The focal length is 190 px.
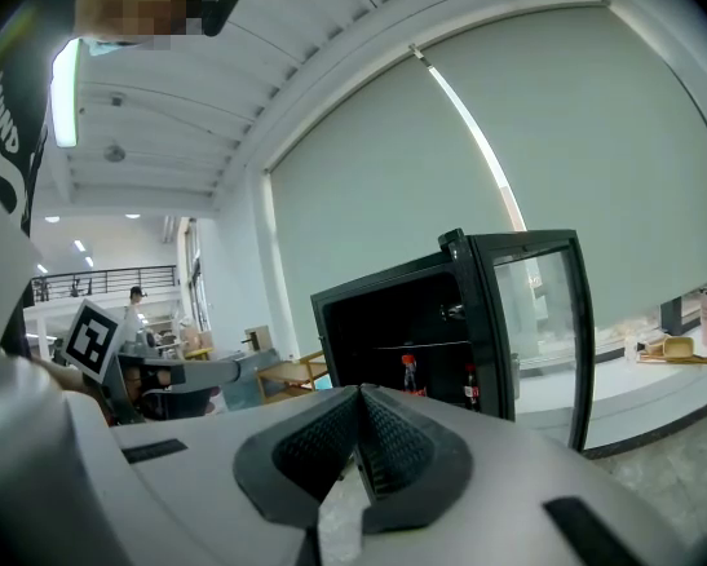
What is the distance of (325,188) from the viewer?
1.45m

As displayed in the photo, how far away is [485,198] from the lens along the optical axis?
82.5cm

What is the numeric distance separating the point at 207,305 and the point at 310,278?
9.428 ft

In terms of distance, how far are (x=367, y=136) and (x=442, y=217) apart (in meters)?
0.82

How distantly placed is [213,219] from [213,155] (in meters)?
1.06

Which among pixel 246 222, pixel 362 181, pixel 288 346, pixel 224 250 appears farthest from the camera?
pixel 224 250

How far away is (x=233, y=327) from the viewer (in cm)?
229.5

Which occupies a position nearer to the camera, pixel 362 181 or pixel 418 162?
pixel 418 162

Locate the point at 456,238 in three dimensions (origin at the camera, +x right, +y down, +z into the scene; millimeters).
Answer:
(131, -57, 227)

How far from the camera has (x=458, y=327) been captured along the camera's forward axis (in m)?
0.34

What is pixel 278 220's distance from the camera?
1.86 meters

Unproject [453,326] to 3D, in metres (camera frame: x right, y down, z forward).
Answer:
(0.195, 0.085, 0.352)

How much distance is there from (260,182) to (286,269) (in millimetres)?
1047

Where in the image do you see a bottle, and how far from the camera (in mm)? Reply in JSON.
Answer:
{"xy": [407, 375], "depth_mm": 450}

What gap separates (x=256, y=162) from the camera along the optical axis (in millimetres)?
1863

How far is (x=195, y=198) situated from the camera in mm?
2332

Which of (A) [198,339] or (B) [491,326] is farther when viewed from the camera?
(A) [198,339]

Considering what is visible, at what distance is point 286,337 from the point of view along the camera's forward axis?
167.6 cm
